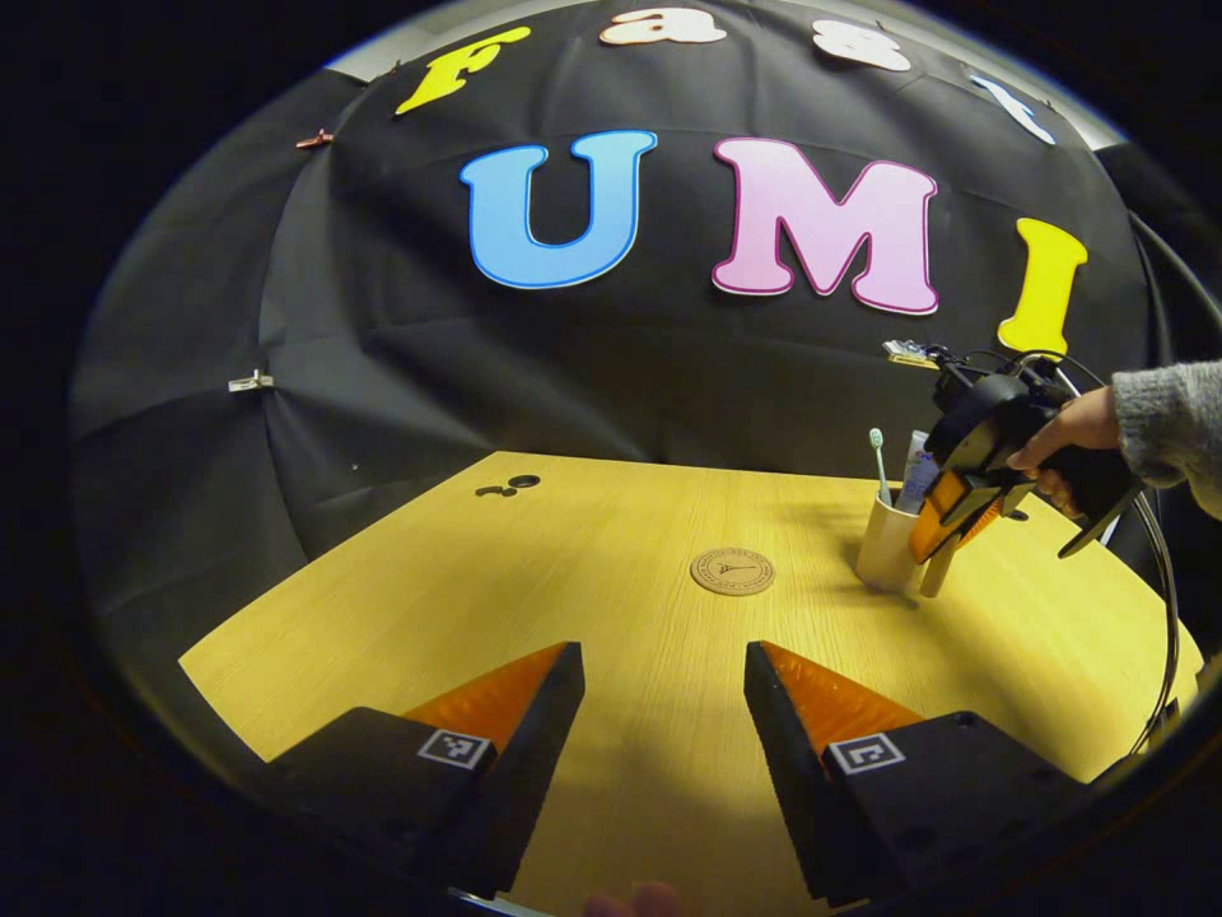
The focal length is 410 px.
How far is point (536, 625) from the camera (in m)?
0.324
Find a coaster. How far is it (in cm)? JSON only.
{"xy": [732, 571], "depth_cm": 42.6}
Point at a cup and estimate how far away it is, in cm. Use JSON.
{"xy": [886, 549], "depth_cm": 36.9}
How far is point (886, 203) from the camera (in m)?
0.437
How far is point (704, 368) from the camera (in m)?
0.630
